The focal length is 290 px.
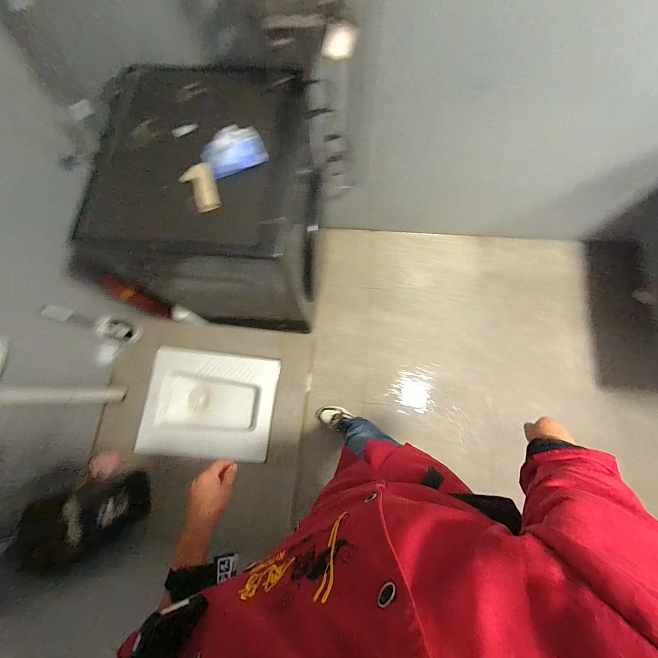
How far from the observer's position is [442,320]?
1.539 metres

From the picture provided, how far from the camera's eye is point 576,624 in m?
0.141

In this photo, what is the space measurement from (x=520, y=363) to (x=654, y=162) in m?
0.996

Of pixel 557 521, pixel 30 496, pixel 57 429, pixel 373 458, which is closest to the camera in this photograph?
pixel 557 521

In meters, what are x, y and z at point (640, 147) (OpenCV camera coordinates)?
(1.322, -0.771, 1.211)

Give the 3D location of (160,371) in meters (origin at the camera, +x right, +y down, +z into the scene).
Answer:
(-0.796, 0.202, 1.347)

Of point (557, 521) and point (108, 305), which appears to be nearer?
point (557, 521)

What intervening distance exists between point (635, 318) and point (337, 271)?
57.89 inches

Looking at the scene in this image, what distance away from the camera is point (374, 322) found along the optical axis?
5.073 feet

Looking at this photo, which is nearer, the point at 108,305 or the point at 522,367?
the point at 108,305

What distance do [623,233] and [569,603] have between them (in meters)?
1.887

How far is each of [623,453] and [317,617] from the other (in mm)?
2028

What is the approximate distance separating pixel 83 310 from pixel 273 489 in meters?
1.028

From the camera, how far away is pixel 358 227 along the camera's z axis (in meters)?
1.673

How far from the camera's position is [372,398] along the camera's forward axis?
1.432 m

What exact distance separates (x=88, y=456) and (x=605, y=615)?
1556mm

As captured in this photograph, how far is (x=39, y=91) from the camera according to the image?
937 millimetres

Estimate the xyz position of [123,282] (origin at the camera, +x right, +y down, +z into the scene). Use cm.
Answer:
(-82.2, -18.5, 114.2)

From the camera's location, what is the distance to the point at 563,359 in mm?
1464

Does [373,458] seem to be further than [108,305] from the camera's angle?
No

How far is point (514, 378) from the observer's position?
1.484 m

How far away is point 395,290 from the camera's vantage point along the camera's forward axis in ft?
5.187

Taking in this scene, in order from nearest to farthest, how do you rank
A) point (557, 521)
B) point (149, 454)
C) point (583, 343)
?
point (557, 521)
point (149, 454)
point (583, 343)
